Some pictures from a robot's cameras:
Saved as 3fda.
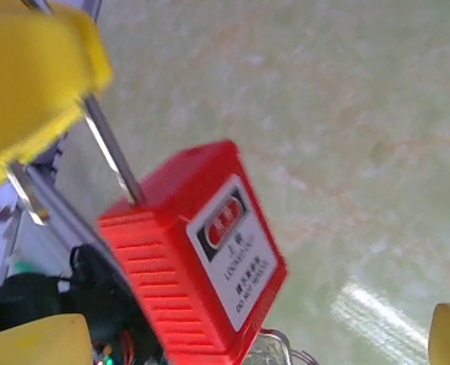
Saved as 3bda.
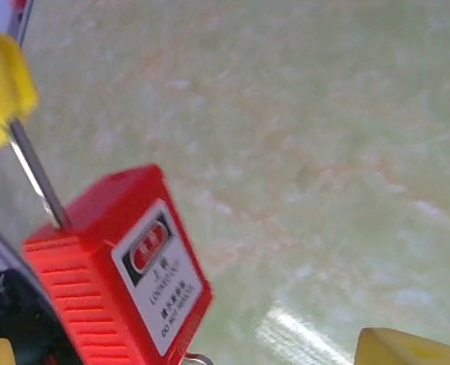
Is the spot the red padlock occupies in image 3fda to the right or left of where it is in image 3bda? right
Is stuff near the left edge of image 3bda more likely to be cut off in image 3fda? no
